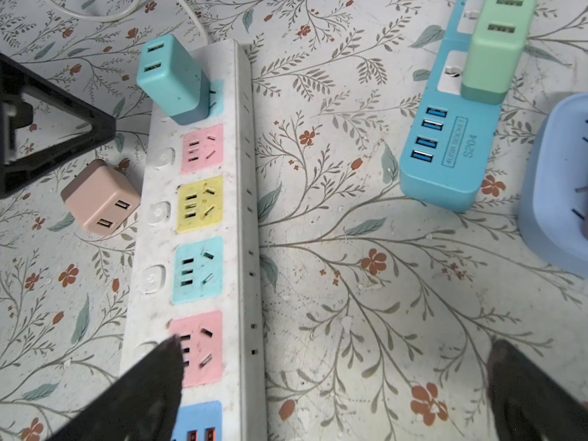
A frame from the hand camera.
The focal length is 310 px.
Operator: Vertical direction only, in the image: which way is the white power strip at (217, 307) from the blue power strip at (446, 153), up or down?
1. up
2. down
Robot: 2
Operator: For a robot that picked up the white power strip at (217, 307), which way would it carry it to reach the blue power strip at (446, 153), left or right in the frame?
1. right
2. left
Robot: 1
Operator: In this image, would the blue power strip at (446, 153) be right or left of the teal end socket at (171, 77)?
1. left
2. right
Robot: 2
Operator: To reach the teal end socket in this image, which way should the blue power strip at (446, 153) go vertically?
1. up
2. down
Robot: 1
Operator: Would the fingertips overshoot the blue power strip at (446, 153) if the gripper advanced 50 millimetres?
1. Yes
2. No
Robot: 2
